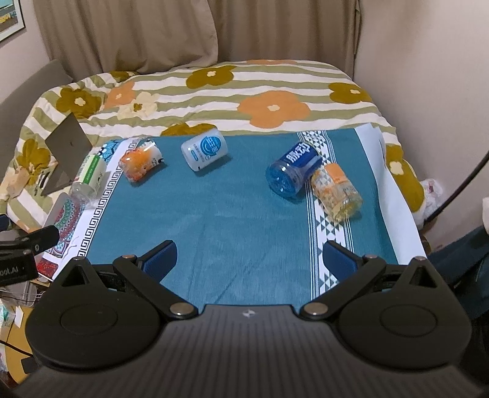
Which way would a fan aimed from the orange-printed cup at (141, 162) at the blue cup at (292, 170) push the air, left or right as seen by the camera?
right
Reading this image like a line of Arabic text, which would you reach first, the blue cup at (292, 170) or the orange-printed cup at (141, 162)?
the blue cup
